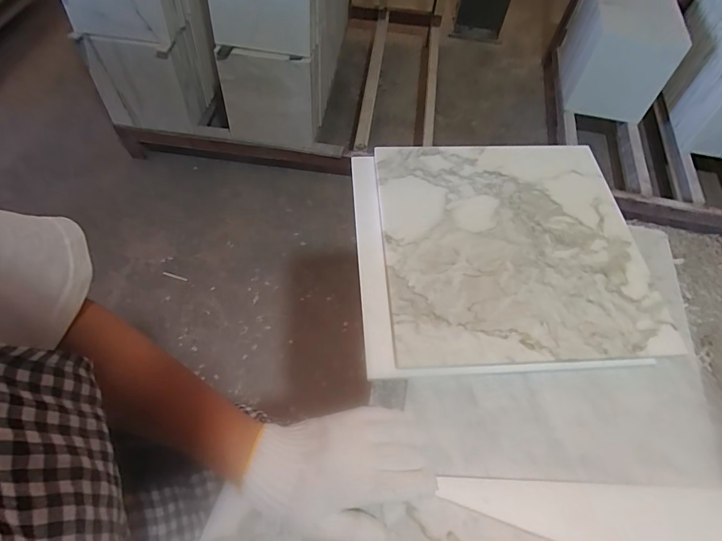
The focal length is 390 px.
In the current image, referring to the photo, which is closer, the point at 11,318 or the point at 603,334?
the point at 11,318

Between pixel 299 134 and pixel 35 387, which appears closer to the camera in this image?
pixel 35 387

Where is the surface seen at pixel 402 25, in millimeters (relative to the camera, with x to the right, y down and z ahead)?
(185, -1082, 1730)

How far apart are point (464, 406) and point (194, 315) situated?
1056mm

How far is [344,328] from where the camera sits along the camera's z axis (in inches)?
48.15

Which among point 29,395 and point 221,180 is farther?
point 221,180

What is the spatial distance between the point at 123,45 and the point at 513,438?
1.439 meters

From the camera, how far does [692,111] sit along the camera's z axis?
1457mm

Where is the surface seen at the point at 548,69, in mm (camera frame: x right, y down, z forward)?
(865, -931, 1807)

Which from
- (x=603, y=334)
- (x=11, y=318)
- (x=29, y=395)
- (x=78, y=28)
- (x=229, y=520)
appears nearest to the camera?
(x=29, y=395)

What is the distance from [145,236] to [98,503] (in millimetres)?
1311

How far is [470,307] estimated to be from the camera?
417 millimetres

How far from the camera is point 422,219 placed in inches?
18.52

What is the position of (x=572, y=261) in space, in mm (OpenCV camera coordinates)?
(243, -10, 450)

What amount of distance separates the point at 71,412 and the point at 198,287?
113.0 cm

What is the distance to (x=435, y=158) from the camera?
52.0 centimetres

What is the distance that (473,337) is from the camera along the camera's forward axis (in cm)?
40.3

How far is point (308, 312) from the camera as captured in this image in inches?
49.11

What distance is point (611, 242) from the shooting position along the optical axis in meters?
0.465

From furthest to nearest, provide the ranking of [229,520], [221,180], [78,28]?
1. [221,180]
2. [78,28]
3. [229,520]

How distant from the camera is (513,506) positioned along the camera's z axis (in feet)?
1.118

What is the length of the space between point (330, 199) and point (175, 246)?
1.896ft

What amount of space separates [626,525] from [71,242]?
0.512 metres
